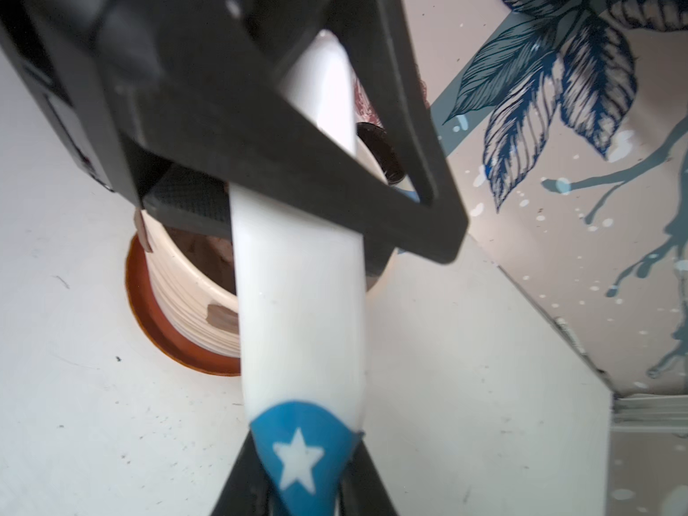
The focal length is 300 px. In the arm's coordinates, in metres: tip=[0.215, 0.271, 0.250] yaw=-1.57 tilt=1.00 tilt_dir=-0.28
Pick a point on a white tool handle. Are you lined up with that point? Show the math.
White tool handle: at (296, 300)
Spot straight below the gripper: (206, 430)
Error right in the image ≈ -0.020 m (measured in the arm's xy plane; from this camera angle, the point appears right of the landing spot)
Error up in the image ≈ 0.025 m
Image right, in the arm's axes = (cos(yaw), sin(yaw)) = (cos(-1.57), sin(-1.57)) = (0.001, -1.000)
Image up, in the arm's axes = (-sin(yaw), cos(yaw)) = (1.000, 0.001)
Move = error right * image right + error up * image up = -0.020 * (0.001, -1.000) + 0.025 * (1.000, 0.001) = (0.025, 0.020) m
New position = tip + move = (0.215, 0.271) + (0.025, 0.020) = (0.240, 0.291) m
Distance to move = sqrt(0.025^2 + 0.020^2) = 0.032 m
Lined up (within 0.02 m)? 0.032 >= 0.02, so no
